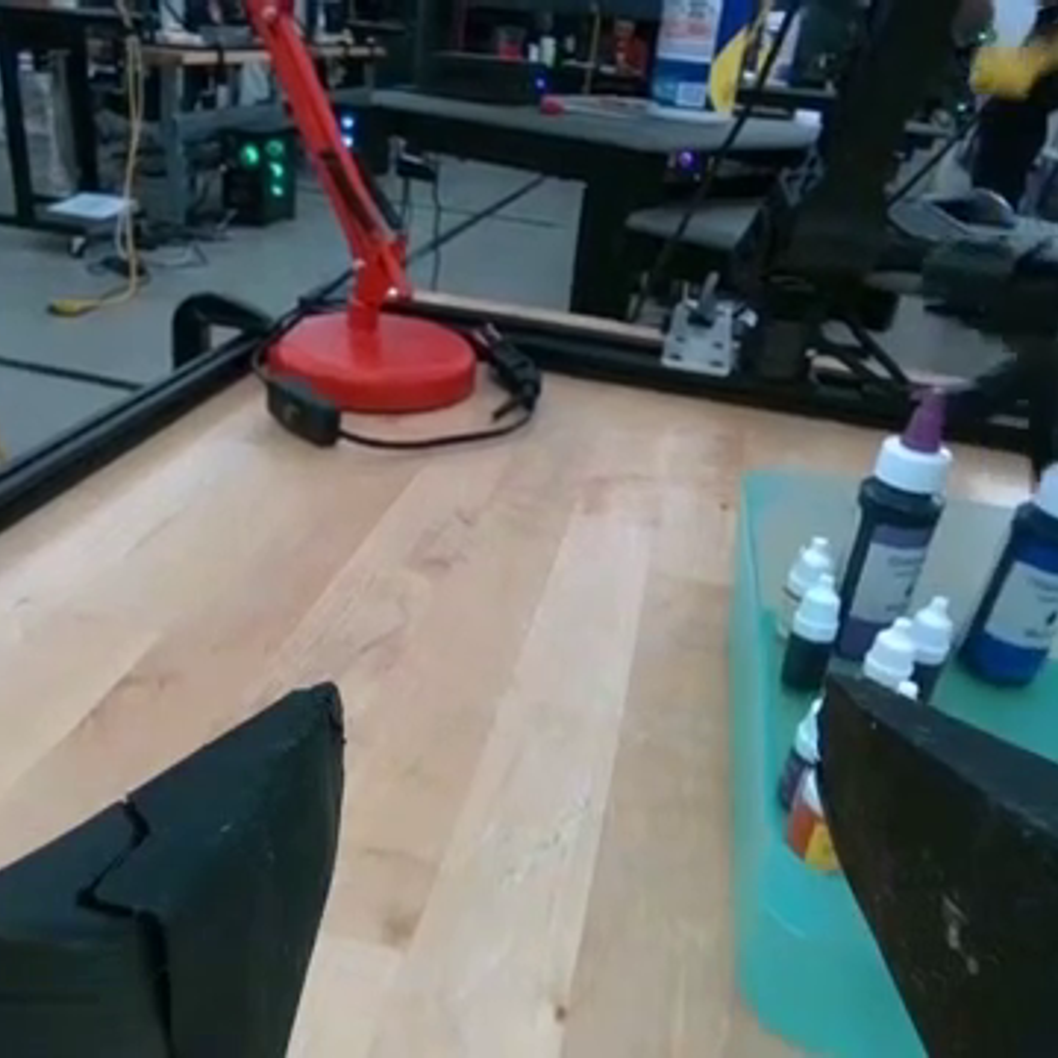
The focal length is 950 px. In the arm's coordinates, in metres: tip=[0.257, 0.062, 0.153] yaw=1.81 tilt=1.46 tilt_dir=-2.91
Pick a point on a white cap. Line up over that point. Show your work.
White cap: pixel (930, 633)
Where the gripper would land: below the image
Error right in the image ~ 0.171 m
Error up in the image ~ 0.220 m
Image right, in the arm's axes = (cos(yaw), sin(yaw)) = (cos(1.81), sin(1.81)) = (-0.237, 0.972)
Image up, in the arm's axes = (-sin(yaw), cos(yaw)) = (-0.972, -0.237)
Move = error right * image right + error up * image up = 0.171 * (-0.237, 0.972) + 0.220 * (-0.972, -0.237) = (-0.254, 0.114) m
New position = tip + move = (0.257, 0.062) + (-0.254, 0.114) = (0.003, 0.176) m
Length of the move = sqrt((-0.254)**2 + 0.114**2) = 0.278 m
Lined up to begin with (within 0.02 m)? 0.278 >= 0.02, so no
